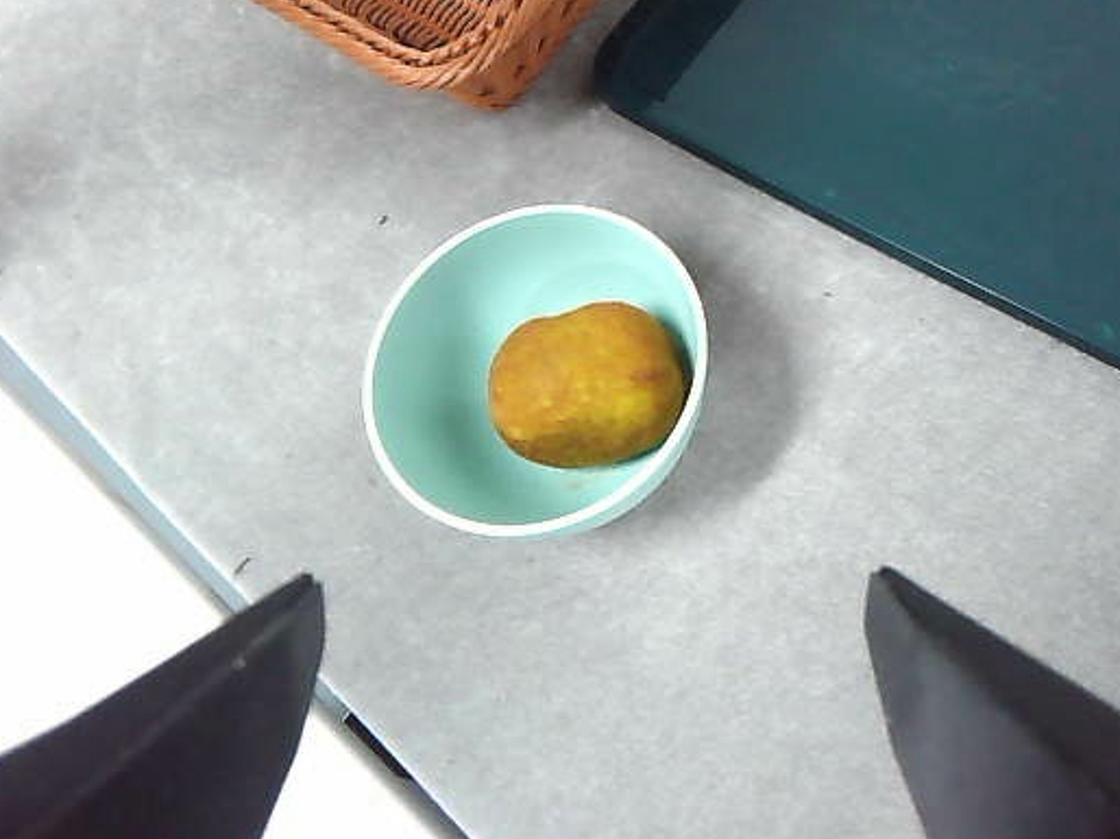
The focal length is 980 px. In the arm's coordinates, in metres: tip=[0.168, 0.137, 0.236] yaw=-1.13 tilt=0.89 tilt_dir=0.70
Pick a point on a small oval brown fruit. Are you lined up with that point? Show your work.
Small oval brown fruit: pixel (585, 384)
Going straight down, the gripper lands at: (799, 771)
Offset right in the picture ~ -0.054 m
Offset up in the picture ~ 0.115 m
Picture right, in the arm's axes = (cos(yaw), sin(yaw)) = (cos(-1.13), sin(-1.13)) = (0.427, -0.904)
Picture up, in the arm's axes = (-sin(yaw), cos(yaw)) = (0.904, 0.427)
Move = offset right * picture right + offset up * picture up = -0.054 * (0.427, -0.904) + 0.115 * (0.904, 0.427) = (0.081, 0.098) m
Target = tip + move = (0.168, 0.137) + (0.081, 0.098) = (0.249, 0.235) m
Length of the move = sqrt(0.081**2 + 0.098**2) = 0.127 m
Lined up (within 0.02 m)? 0.127 >= 0.02, so no
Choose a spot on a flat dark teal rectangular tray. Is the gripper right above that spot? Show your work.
Flat dark teal rectangular tray: pixel (970, 101)
Going straight down, the gripper lands at: (799, 771)
Offset right in the picture ~ 0.088 m
Offset up in the picture ~ 0.237 m
Picture right, in the arm's axes = (cos(yaw), sin(yaw)) = (cos(-1.13), sin(-1.13)) = (0.427, -0.904)
Picture up, in the arm's axes = (-sin(yaw), cos(yaw)) = (0.904, 0.427)
Move = offset right * picture right + offset up * picture up = 0.088 * (0.427, -0.904) + 0.237 * (0.904, 0.427) = (0.252, 0.022) m
Target = tip + move = (0.168, 0.137) + (0.252, 0.022) = (0.420, 0.159) m
Length of the move = sqrt(0.252**2 + 0.022**2) = 0.253 m
Lined up (within 0.02 m)? 0.253 >= 0.02, so no
